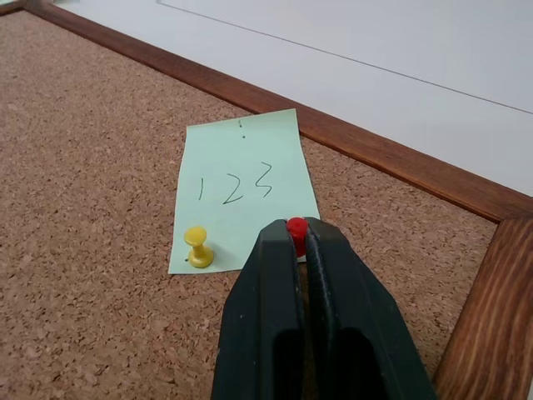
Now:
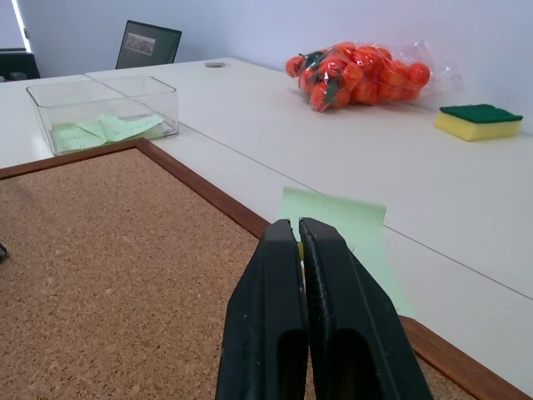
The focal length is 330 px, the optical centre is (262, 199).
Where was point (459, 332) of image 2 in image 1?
[430, 147]
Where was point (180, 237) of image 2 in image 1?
[84, 94]
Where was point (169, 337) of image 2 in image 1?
[70, 199]
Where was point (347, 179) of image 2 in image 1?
[298, 14]
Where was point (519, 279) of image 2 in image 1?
[499, 87]
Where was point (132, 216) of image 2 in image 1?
[21, 82]
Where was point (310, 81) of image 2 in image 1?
out of view
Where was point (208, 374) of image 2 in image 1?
[120, 229]
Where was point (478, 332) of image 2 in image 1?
[452, 144]
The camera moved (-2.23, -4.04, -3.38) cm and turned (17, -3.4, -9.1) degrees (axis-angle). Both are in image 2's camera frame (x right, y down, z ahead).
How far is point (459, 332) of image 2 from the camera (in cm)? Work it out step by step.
In image 1: (430, 147)
Lens distortion: small
Without the rotation = (430, 147) rotated by (-17, 3.4, 9.1) degrees = (456, 275)
Shift in y = 275 - 332 = -57 px
Pixels from centre = 275 - 199 = 76 px
Depth = (focal length * move down - pixels from centre * move ahead) / shift = (330 * (-4.04) - 76 * (-3.38)) / (-57) = (-1333.2 - (-256.88)) / (-57) = -1076.32 / (-57) = 18.9 cm
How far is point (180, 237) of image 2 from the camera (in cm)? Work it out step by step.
In image 1: (84, 94)
Lens distortion: small
Without the rotation = (84, 94) rotated by (-17, 3.4, 9.1) degrees = (127, 174)
Shift in y = 174 - 237 = -63 px
Pixels from centre = 174 - 199 = -25 px
Depth = (focal length * move down - pixels from centre * move ahead) / shift = (330 * (-4.04) - (-25) * (-3.38)) / (-63) = (-1333.2 - 84.5) / (-63) = -1417.7 / (-63) = 22.5 cm
